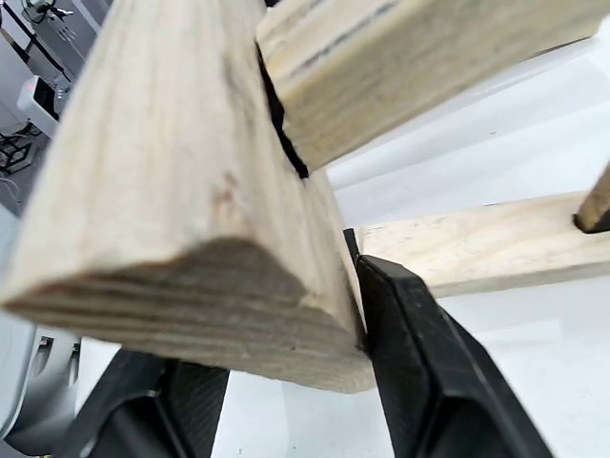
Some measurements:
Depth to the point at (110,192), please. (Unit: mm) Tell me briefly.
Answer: From the viewpoint of this photo, the point at (110,192) is 37 mm away.
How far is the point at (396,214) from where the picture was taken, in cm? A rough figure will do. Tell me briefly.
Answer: The point at (396,214) is at a depth of 19 cm.
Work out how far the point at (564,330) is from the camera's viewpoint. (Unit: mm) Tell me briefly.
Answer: In camera coordinates, the point at (564,330) has a depth of 129 mm.
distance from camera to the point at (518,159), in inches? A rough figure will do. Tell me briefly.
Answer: The distance from the camera to the point at (518,159) is 7 in.
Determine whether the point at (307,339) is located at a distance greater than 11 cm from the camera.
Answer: no
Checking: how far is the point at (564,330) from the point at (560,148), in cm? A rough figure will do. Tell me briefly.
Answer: The real-world distance between the point at (564,330) and the point at (560,148) is approximately 11 cm.
